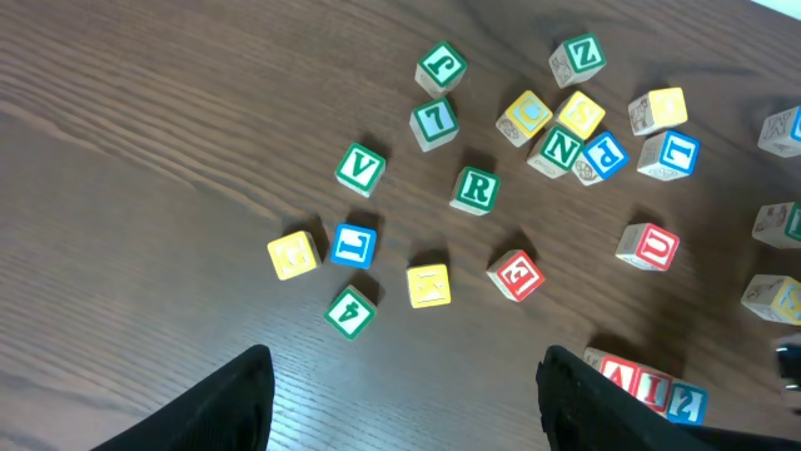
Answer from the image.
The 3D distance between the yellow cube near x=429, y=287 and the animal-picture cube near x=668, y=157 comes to 22 cm.
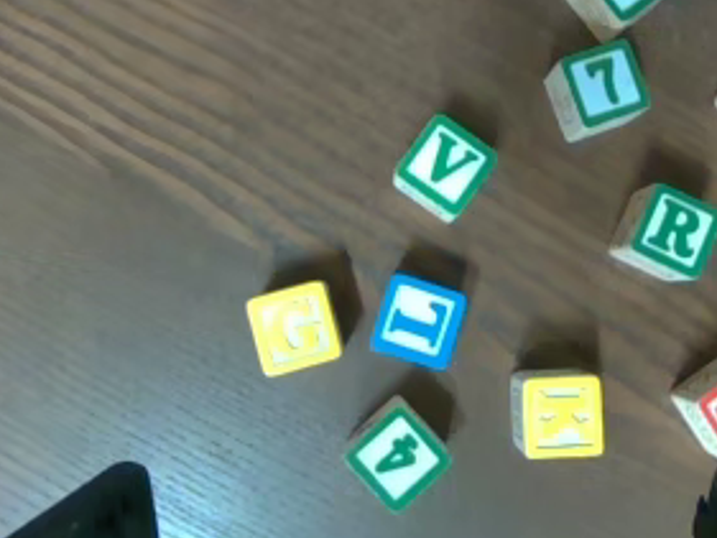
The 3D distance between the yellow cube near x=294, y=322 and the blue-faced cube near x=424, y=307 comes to 5 cm.
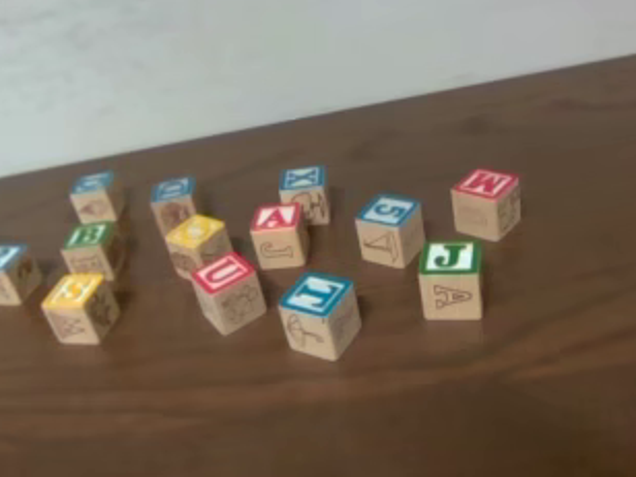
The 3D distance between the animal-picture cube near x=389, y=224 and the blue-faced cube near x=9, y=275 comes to 25 cm.
